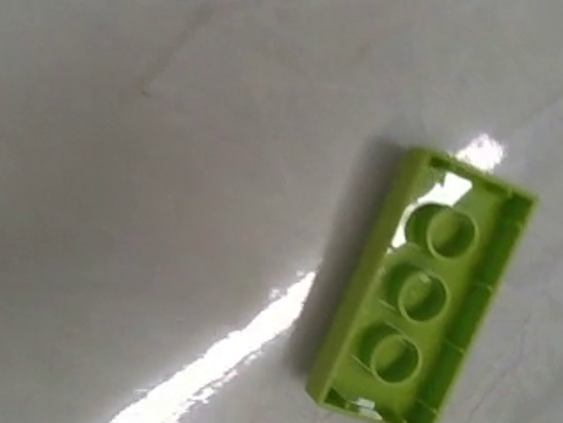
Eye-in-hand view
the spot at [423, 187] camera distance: 16.7 centimeters
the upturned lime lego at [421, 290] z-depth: 17.0 centimeters
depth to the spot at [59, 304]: 15.3 centimeters
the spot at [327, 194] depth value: 16.9 centimeters
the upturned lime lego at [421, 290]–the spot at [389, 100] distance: 4.6 centimeters
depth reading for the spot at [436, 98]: 17.5 centimeters
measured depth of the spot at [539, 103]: 18.3 centimeters
